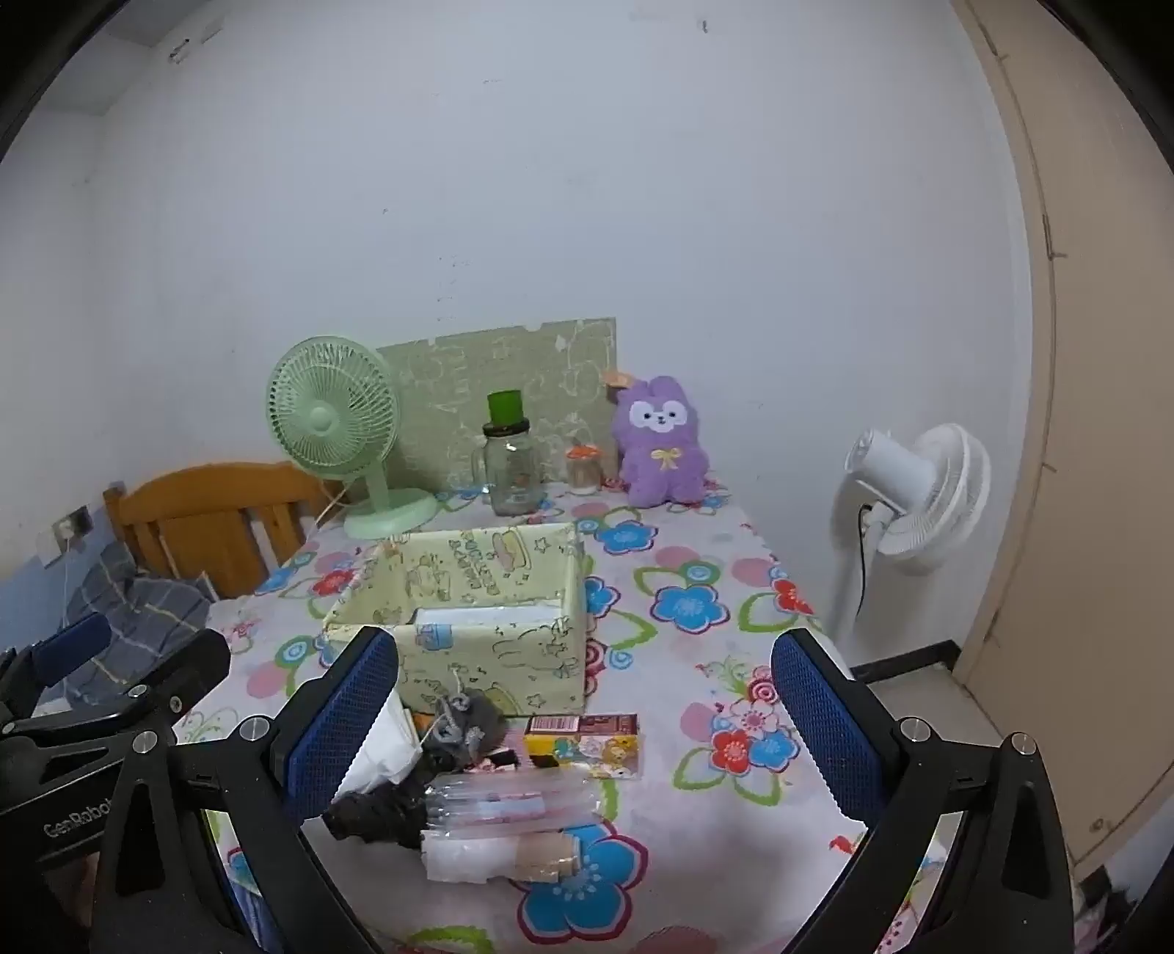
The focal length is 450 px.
(1) If a scanner read the photo column by column starting from the left, which would it reach first: the purple plush rabbit at (654, 425) or the green desk fan at (332, 402)?
Solution: the green desk fan
(2) Counting pixel columns from the left edge, does the white floor fan at (931, 488) come before the middle column?
Solution: no
(3) Left or right: which direction should I push the green desk fan at (332, 402) to close its gap with the photo's centre line?
Solution: right
(4) If a scanner moves across this frame left to right, which of the white floor fan at (931, 488) or the purple plush rabbit at (654, 425) gets scanned earlier?
Solution: the purple plush rabbit
